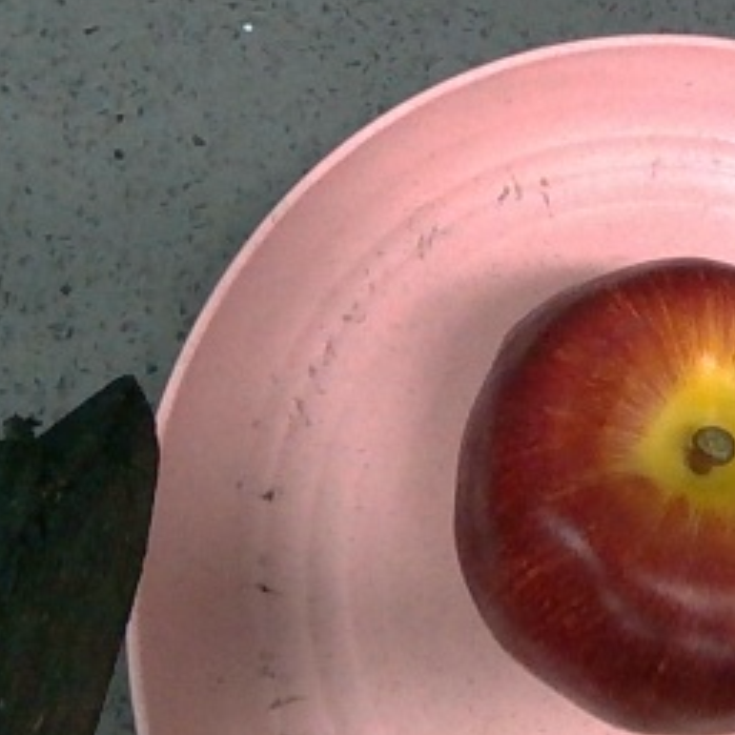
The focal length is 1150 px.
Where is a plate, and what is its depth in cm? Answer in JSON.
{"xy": [338, 724], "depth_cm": 21.8}
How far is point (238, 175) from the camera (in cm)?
26.7
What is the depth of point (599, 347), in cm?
18.4
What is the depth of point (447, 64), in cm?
28.5
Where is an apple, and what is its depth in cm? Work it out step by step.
Position in the image: (676, 459)
Endpoints: (674, 261), (674, 733)
Span in pixels = 733 - 261 = 472 px
True span ≈ 7.5 cm
Depth = focal length × true span / span in pixels = 1150 × 7.5 / 472 = 18.3 cm
